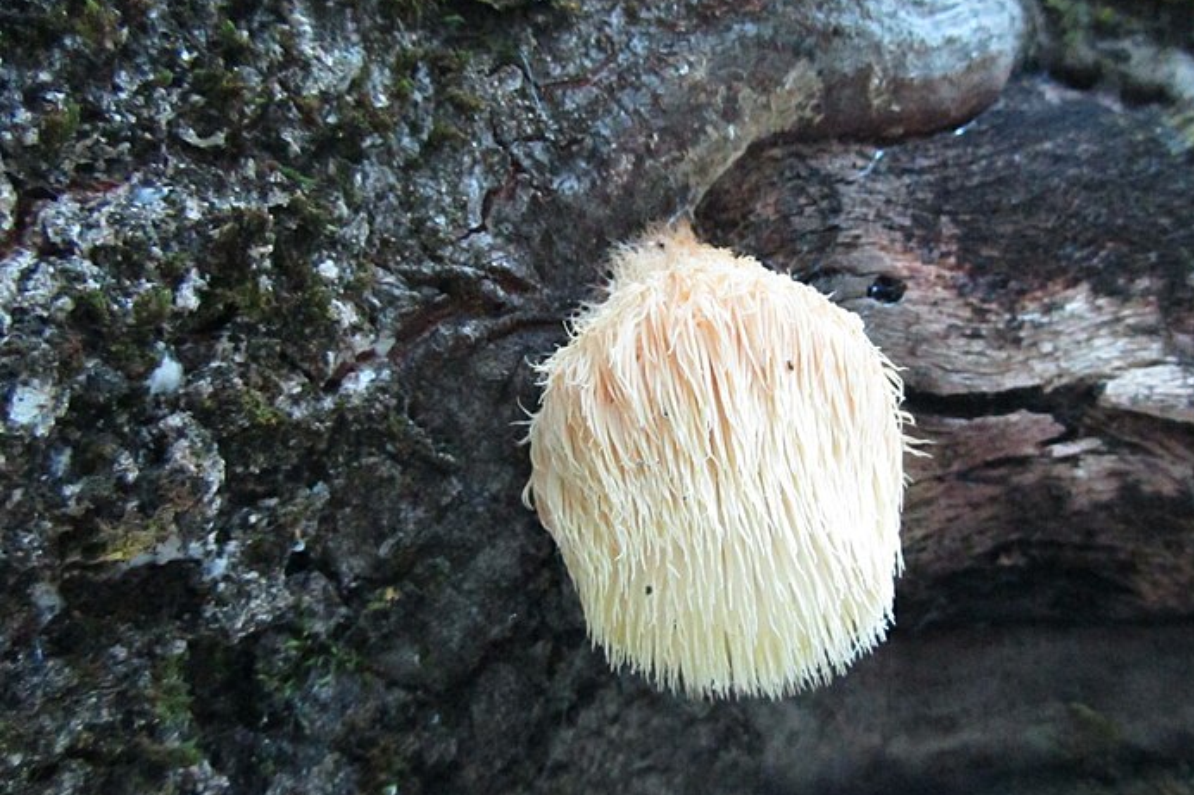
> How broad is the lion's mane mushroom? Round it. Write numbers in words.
five inches
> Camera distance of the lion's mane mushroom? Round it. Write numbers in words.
fifteen inches
